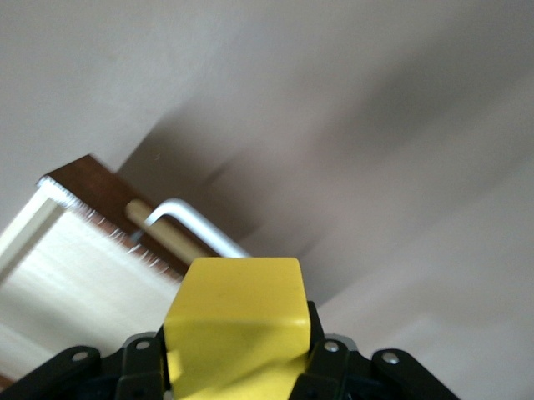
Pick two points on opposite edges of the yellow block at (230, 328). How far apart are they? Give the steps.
True size ~ 5.2 cm
Endpoints: (163, 328), (309, 328)
Size in the image = 309 - 163 = 146 px
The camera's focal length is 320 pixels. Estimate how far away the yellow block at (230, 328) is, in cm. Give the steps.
Distance = focal length * true size / size in the image = 320 * 5.2 / 146 = 11.4 cm
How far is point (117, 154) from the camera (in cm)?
41.0
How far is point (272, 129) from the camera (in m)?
0.394
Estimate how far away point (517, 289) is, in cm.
49.5
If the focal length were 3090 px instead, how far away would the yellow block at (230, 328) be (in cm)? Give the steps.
Distance = focal length * true size / size in the image = 3090 * 5.2 / 146 = 110.1 cm
